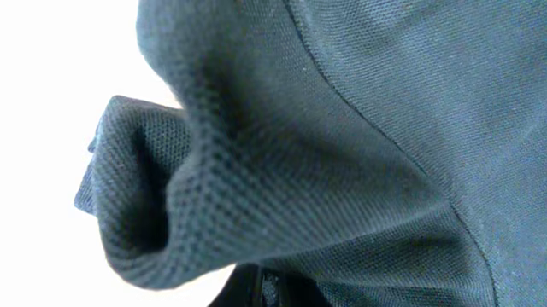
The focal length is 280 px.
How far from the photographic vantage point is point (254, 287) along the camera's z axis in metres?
0.06

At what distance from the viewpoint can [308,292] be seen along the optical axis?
0.06 meters

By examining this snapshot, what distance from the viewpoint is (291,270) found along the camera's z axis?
6.9 cm

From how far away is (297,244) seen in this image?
2.43 inches
